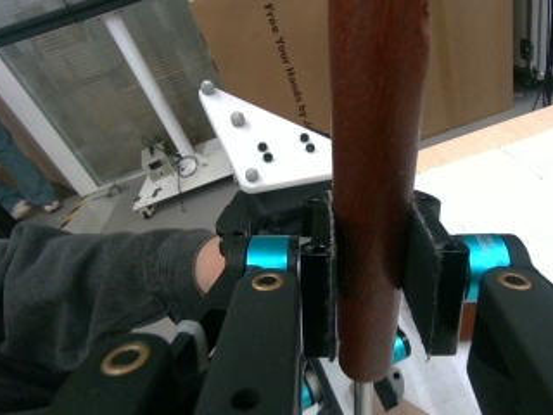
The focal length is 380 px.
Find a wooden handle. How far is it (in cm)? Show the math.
Location: (377, 173)
Edge pixels: (334, 191), (412, 191)
Size in the image = 412 - 334 = 78 px
True size ≈ 1.8 cm
Distance = focal length × true size / size in the image = 380 × 1.8 / 78 = 8.8 cm
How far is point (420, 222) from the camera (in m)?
0.09
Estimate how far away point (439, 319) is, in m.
0.08
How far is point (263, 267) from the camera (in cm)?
8.1
